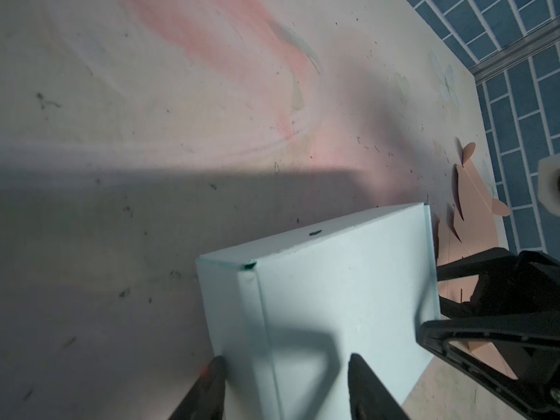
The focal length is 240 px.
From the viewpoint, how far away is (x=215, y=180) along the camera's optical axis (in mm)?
138

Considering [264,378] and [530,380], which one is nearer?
[264,378]

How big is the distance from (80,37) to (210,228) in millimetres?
99

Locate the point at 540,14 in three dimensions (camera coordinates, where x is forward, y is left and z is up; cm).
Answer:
(48.9, -51.9, 36.1)

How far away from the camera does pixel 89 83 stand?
0.373ft

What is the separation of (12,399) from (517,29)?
2.769 feet

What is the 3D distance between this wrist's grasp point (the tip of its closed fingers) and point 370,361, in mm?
49

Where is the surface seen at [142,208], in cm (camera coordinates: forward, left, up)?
(11.4, 6.5, 0.0)

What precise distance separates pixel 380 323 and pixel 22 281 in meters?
0.153

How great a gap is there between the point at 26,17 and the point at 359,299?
0.181 metres

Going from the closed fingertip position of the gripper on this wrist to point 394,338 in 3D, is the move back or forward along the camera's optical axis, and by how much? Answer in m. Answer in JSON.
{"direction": "forward", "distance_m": 0.034}

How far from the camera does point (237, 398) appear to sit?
8.1 centimetres

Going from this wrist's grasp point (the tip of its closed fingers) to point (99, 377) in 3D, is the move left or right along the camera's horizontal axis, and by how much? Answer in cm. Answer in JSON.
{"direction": "left", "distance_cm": 7.4}

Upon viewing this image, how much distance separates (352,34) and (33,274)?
311 millimetres

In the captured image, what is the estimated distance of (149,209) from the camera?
11.5cm

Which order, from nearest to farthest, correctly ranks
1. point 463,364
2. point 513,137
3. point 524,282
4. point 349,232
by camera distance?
point 349,232, point 463,364, point 524,282, point 513,137

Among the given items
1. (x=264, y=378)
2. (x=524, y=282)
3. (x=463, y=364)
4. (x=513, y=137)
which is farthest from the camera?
(x=513, y=137)

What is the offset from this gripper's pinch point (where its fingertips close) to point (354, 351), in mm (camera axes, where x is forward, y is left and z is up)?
(12, -32, -2)

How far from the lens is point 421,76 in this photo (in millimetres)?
365

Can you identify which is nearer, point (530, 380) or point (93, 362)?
point (93, 362)

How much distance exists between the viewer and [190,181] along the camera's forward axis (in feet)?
0.425

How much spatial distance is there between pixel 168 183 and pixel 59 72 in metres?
0.058

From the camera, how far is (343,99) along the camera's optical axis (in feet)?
0.757

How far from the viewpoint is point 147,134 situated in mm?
122

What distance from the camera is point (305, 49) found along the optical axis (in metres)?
0.211

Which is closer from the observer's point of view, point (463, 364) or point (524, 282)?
point (463, 364)

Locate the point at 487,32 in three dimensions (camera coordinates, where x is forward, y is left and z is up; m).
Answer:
(0.513, -0.434, 0.346)
